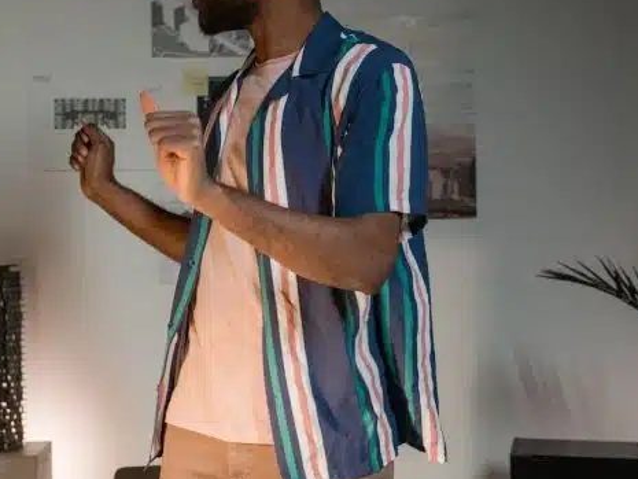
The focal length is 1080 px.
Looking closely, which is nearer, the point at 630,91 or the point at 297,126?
the point at 297,126

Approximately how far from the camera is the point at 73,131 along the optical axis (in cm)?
299

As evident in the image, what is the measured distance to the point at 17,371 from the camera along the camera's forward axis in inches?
109

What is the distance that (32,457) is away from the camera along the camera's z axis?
2685 mm

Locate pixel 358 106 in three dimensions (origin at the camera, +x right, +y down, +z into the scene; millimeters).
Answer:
(60, -207, 1703)

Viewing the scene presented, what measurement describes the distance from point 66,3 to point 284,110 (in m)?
1.47

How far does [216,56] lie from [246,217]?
1535 mm

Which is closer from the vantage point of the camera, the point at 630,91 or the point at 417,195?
the point at 417,195

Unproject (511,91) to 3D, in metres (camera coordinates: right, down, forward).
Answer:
(0.53, -0.41, 3.08)

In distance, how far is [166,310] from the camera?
119 inches

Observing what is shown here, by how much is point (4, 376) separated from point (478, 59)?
1556 millimetres

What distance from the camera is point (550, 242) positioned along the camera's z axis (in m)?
3.09

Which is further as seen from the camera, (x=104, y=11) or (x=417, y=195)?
(x=104, y=11)

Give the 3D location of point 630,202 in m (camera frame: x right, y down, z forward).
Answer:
(0.85, -0.10, 3.11)

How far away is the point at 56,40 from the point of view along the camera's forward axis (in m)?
2.98

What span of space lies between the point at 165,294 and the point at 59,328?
12.6 inches

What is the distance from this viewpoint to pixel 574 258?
3099 mm

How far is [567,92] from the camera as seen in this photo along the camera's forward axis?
310 cm

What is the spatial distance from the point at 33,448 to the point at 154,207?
3.63ft

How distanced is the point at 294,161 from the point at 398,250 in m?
0.22

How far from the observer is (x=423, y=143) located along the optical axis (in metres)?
1.72
